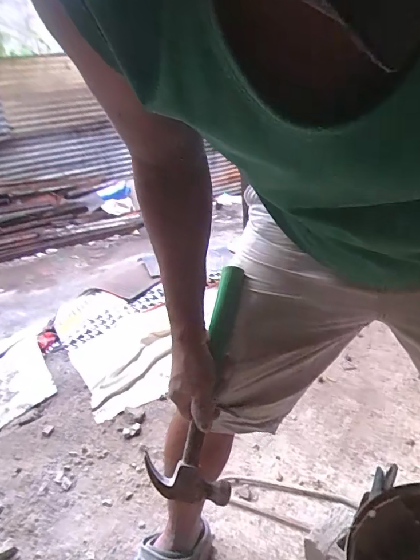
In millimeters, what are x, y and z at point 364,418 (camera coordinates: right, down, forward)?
(449, 403, 1158)

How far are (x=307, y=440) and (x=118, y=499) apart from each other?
20.30 inches

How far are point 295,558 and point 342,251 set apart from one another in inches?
28.68

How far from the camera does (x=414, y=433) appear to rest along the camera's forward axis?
1.089 meters

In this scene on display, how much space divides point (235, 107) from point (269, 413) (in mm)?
487

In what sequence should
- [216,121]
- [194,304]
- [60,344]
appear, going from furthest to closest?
[60,344] > [194,304] > [216,121]

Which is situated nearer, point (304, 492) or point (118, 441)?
point (304, 492)

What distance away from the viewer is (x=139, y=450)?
1.094 m

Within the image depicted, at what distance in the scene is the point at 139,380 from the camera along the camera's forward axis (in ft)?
4.501

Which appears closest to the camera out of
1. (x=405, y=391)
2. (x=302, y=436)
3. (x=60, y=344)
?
(x=302, y=436)

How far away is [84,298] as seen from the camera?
1859 millimetres

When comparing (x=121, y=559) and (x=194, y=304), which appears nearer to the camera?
(x=194, y=304)

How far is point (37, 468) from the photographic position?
1.072 m

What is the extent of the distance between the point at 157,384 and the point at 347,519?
0.791 metres

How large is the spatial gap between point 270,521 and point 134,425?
477 millimetres

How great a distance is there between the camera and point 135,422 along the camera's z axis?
47.17 inches

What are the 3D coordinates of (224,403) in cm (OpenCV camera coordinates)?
(2.1, 17.6, 56.7)

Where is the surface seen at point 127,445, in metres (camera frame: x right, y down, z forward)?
(-0.230, 0.464, 1.113)

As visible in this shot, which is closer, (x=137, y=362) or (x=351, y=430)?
(x=351, y=430)

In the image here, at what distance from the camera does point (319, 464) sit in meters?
1.018

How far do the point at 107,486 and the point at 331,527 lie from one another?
1.912ft

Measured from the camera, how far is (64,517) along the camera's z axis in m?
0.930

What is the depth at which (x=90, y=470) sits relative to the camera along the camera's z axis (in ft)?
3.455
